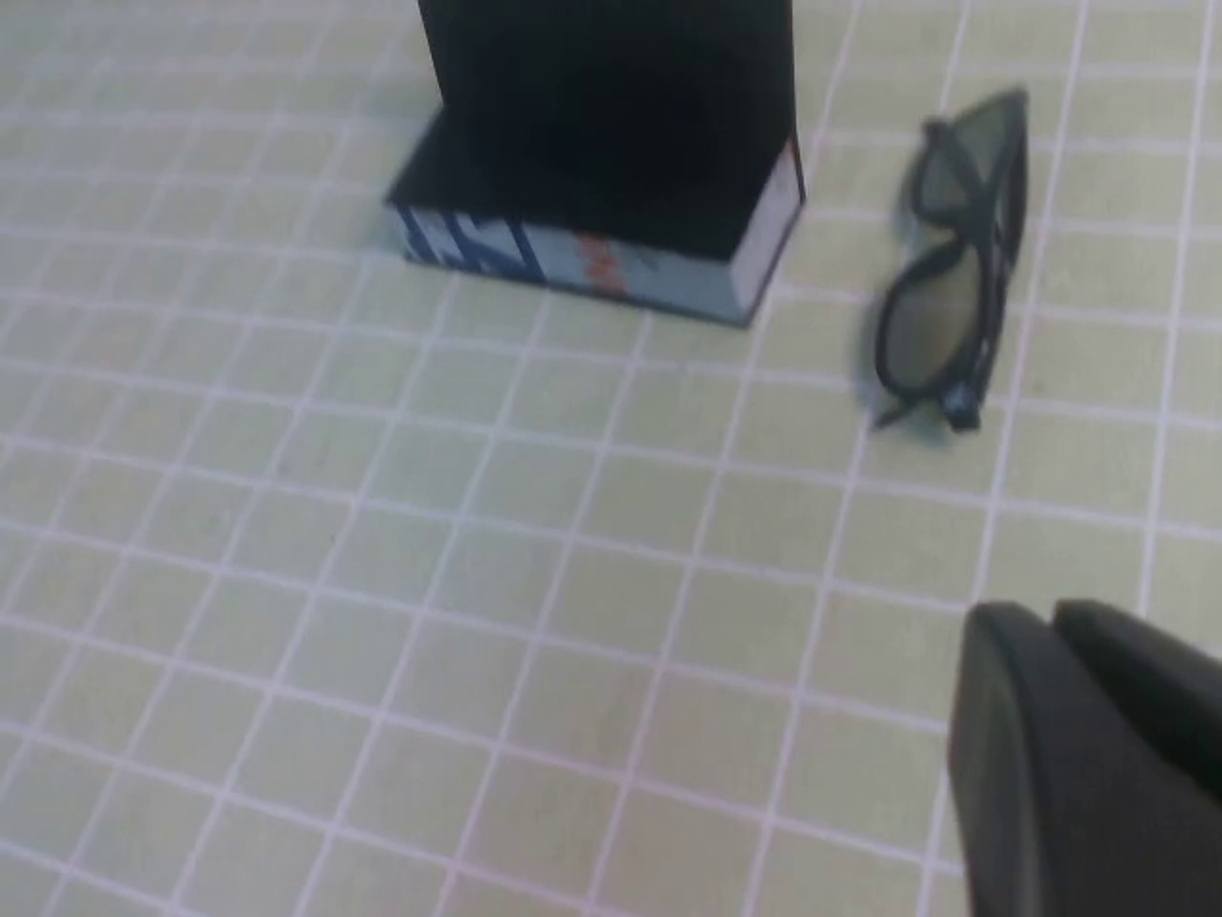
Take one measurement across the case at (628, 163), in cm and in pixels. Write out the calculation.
Real span: about 16.9 cm
Edges: (407, 163), (799, 163)
Apparent span = 799 - 407 = 392 px
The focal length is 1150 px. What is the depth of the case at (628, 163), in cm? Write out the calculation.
Depth = focal length * real span / apparent span = 1150 * 16.9 / 392 = 49.6 cm
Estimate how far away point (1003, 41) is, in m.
0.496
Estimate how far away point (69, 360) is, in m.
0.580
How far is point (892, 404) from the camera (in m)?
0.430
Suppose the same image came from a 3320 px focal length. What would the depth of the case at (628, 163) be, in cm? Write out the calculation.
Depth = focal length * real span / apparent span = 3320 * 16.9 / 392 = 143.1 cm
